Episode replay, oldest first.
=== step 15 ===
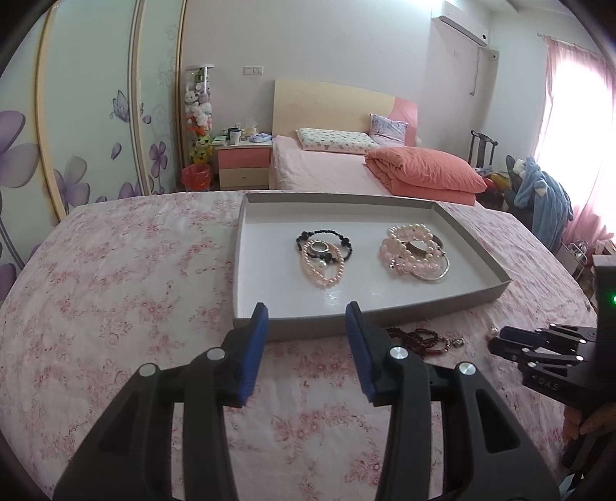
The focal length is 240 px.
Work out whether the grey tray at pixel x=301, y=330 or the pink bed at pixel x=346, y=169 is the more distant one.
That's the pink bed.
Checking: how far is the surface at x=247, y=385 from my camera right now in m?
The depth is 0.07 meters.
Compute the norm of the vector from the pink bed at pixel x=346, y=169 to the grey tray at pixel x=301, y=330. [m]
Around 1.41 meters, point to point.
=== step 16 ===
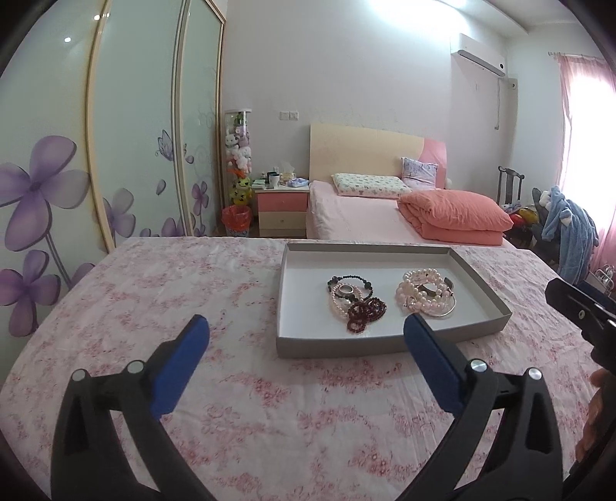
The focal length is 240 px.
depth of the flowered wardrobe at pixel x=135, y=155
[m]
Somewhere near 0.86 meters.
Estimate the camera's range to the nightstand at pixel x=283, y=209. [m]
Looks like 2.03 meters.
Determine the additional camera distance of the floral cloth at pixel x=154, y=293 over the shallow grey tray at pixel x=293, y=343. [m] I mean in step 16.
Around 0.09 meters, I think.
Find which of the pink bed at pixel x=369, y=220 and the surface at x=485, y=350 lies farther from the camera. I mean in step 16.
The pink bed at pixel x=369, y=220 is the more distant one.
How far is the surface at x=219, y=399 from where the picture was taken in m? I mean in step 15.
0.06 meters from the camera.
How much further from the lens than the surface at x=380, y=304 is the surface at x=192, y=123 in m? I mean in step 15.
Approximately 1.40 meters.
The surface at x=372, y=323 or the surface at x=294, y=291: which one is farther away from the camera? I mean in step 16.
The surface at x=294, y=291 is the farther one.
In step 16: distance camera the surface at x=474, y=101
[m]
Roughly 1.83 meters.
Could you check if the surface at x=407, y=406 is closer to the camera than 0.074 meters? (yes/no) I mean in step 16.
no
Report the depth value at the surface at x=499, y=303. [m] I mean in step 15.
Depth: 0.23 meters.
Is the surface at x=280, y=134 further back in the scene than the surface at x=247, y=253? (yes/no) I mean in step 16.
yes
